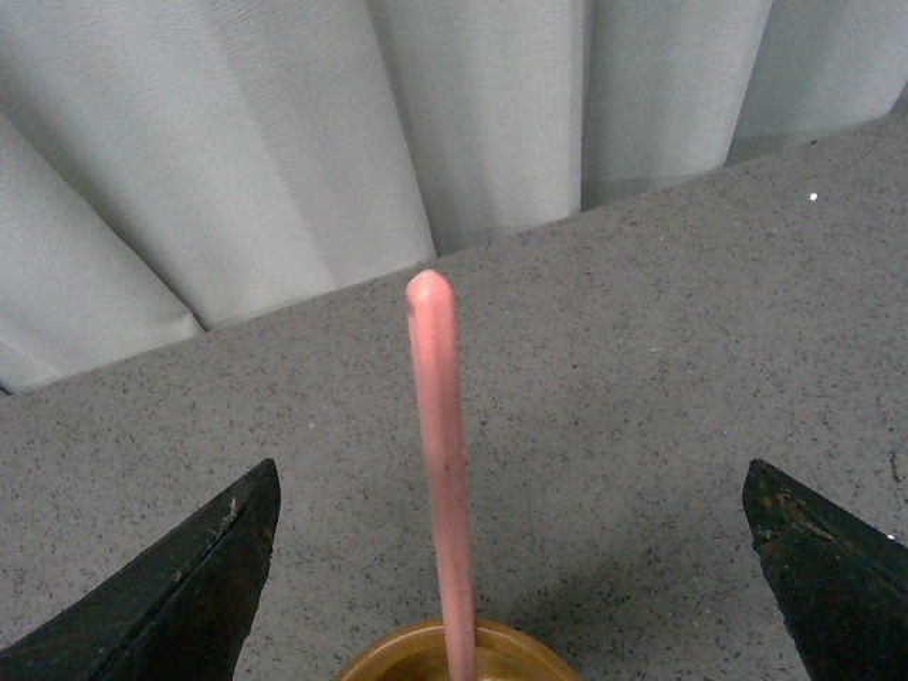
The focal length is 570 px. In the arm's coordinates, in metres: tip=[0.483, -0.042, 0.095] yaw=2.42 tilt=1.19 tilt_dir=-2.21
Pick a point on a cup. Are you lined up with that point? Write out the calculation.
Cup: at (412, 653)
Spot straight below the gripper: (555, 654)
Error right in the picture ≈ -0.032 m
Error up in the picture ≈ -0.018 m
Picture right, in the arm's axes = (cos(yaw), sin(yaw)) = (cos(2.42), sin(2.42)) = (-0.751, 0.661)
Picture up, in the arm's axes = (-sin(yaw), cos(yaw)) = (-0.661, -0.751)
Move = error right × picture right + error up × picture up = -0.032 × (-0.751, 0.661) + (-0.018) × (-0.661, -0.751) = (0.036, -0.008) m
Target = tip + move = (0.483, -0.042) + (0.036, -0.008) = (0.519, -0.050) m
Length of the move = √(0.036² + (-0.008)²) = 0.037 m
Lined up (within 0.02 m)? 0.037 ≥ 0.02, so no
